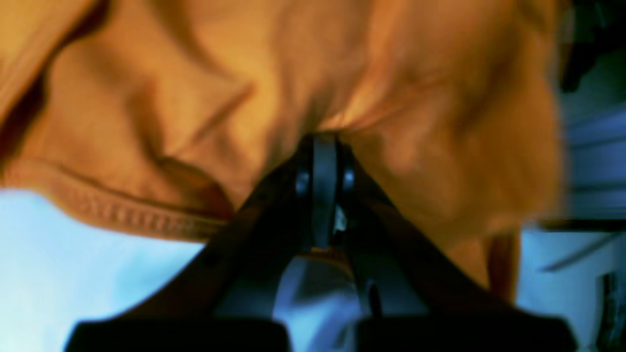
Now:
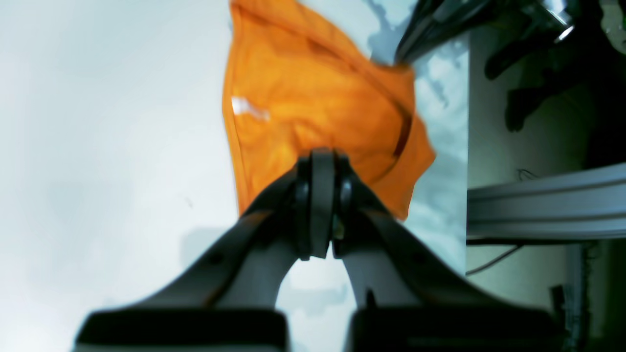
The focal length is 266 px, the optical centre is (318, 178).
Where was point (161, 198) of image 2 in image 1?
out of view
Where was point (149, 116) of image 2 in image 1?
out of view
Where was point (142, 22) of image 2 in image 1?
out of view
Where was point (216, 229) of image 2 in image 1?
out of view
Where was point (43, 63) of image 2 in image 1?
out of view
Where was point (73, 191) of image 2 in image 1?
out of view
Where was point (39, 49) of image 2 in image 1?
out of view
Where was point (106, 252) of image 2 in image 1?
out of view
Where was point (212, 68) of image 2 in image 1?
out of view
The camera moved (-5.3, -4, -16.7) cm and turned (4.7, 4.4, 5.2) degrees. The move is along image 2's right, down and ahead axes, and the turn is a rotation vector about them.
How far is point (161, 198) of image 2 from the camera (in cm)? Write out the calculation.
Same point in image 1: out of view, so can't triangulate
Depth ≈ 20.8 cm
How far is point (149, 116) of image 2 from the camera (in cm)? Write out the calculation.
Same point in image 1: out of view, so can't triangulate
Depth ≈ 21.3 cm
